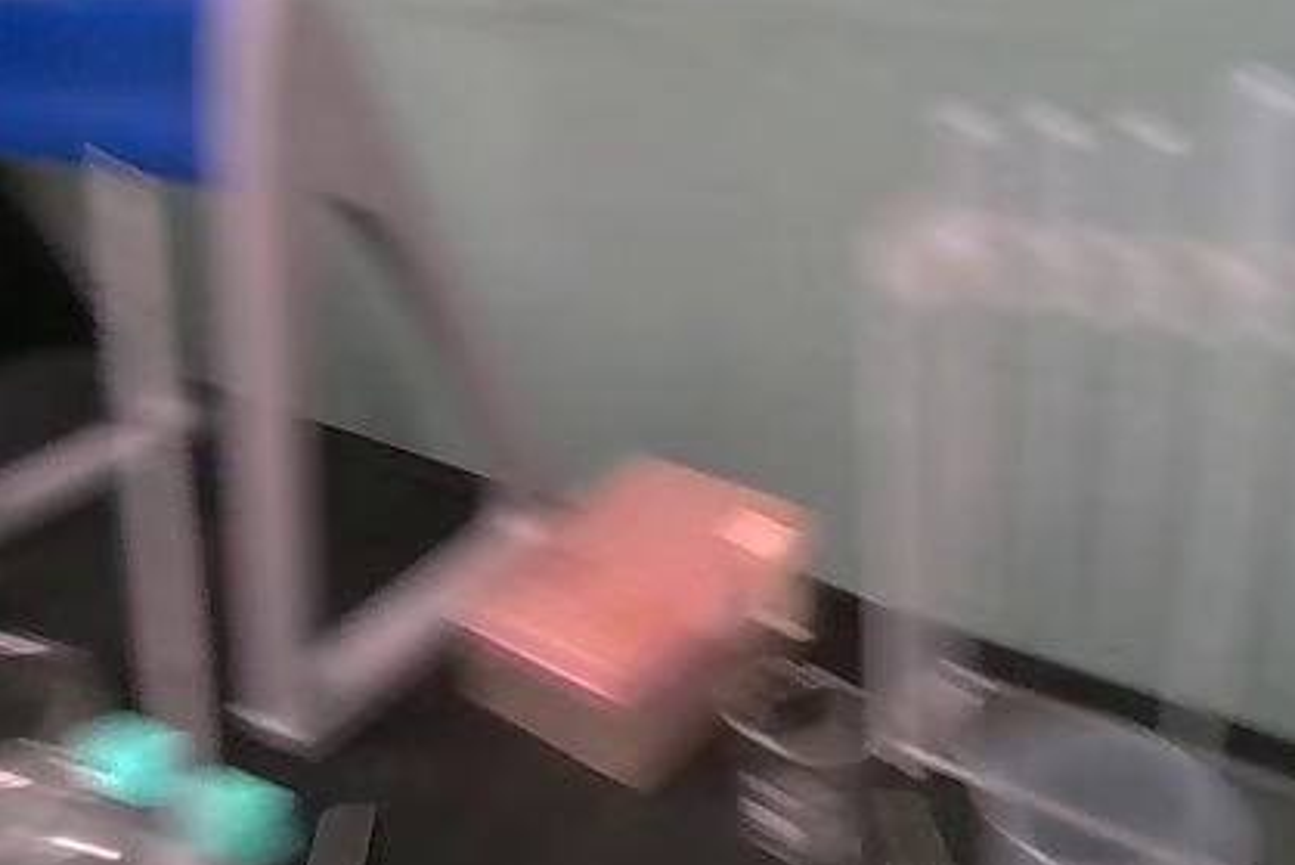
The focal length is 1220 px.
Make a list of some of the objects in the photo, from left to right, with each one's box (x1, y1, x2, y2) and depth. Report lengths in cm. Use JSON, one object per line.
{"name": "pink cardboard box", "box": [459, 459, 812, 787], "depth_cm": 41.8}
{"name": "clear test tube", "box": [1004, 102, 1100, 660], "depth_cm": 67.4}
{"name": "clear test tube", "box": [1087, 115, 1190, 673], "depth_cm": 66.5}

